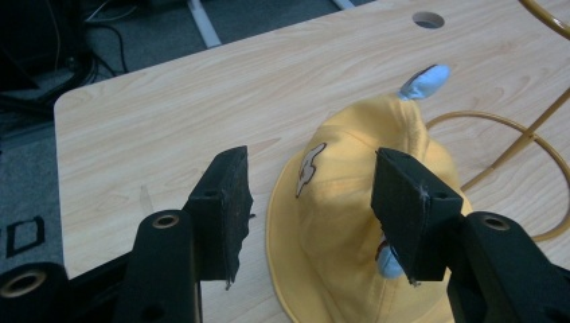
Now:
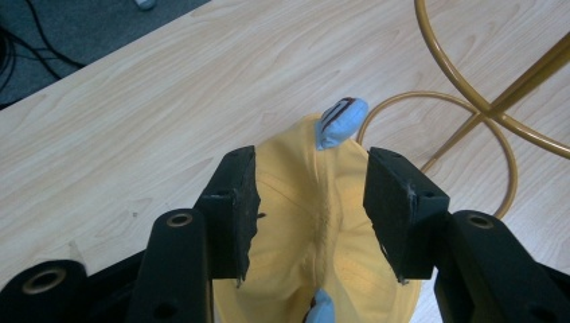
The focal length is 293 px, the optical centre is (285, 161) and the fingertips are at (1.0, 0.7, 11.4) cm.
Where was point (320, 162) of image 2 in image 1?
[407, 107]
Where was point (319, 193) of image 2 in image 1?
[407, 131]
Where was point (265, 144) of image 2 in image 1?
[346, 109]
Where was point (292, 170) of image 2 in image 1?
[375, 123]
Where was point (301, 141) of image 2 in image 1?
[385, 98]
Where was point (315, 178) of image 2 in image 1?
[402, 118]
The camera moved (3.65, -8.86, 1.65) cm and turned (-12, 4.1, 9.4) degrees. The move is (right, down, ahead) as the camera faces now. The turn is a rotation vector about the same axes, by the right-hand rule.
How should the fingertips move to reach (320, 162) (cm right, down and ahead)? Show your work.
Same point in image 1: (407, 107)
Lens distortion: small
With the camera's turn undone = (407, 107) rotated by (12, -4.1, -9.4) degrees = (375, 24)
Disparity in y = 24 - 162 = -138 px
Pixels from centre = 24 - 161 = -137 px
Depth = (focal length * move down - pixels from centre * move ahead) / disparity = (293 * (-8.86) - (-137) * 1.65) / (-138) = (-2595.98 - (-226.05)) / (-138) = -2369.93 / (-138) = 17.2 cm
Right of the camera = (x - centre x) * depth / focal length = (320 - 285) * 17.2 / 293 = 2.1 cm
Down from the camera = (y - centre y) * depth / focal length = (162 - 161) * 17.2 / 293 = 0.1 cm
From the fingertips = (right, down, depth) - fingertips = (2.1, 0.1, 17.2) - (1.0, 0.7, 11.4) = (1.1, -0.6, 5.8) cm
Between the fingers? no
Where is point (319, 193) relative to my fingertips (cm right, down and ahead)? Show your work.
Same point in image 1: (407, 131)
Lens distortion: small
With the camera's turn undone = (407, 131) rotated by (12, -4.1, -9.4) degrees = (377, 50)
Disparity in y = 50 - 193 = -143 px
Pixels from centre = 50 - 161 = -111 px
Depth = (focal length * move down - pixels from centre * move ahead) / disparity = (293 * (-8.86) - (-111) * 1.65) / (-143) = (-2595.98 - (-183.15)) / (-143) = -2412.83 / (-143) = 16.9 cm
Right of the camera = (x - centre x) * depth / focal length = (319 - 285) * 16.9 / 293 = 2.0 cm
Down from the camera = (y - centre y) * depth / focal length = (193 - 161) * 16.9 / 293 = 1.8 cm
From the fingertips = (right, down, depth) - fingertips = (2.0, 1.8, 16.9) - (1.0, 0.7, 11.4) = (1.0, 1.1, 5.5) cm
Between the fingers? no
